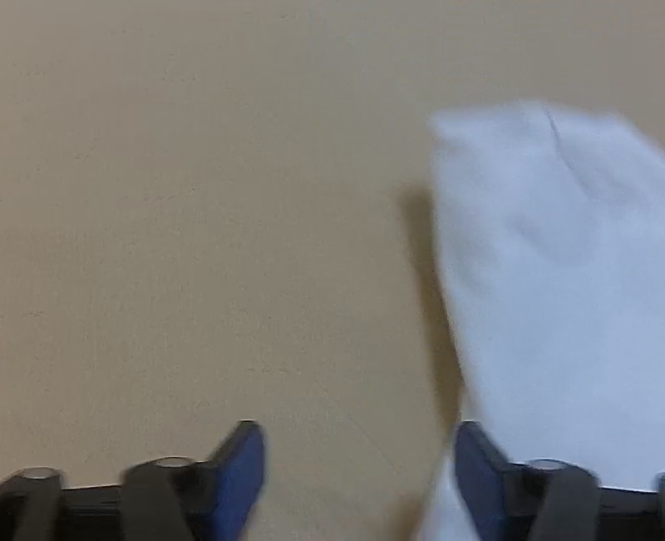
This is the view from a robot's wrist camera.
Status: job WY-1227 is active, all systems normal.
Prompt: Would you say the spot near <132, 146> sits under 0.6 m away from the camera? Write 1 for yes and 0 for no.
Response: 1

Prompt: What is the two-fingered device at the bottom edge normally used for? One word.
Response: Gripping

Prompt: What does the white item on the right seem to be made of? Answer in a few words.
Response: Soft fabric

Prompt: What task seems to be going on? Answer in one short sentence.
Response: A gripper seems to be handling a white cloth.

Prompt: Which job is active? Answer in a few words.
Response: WY-1227

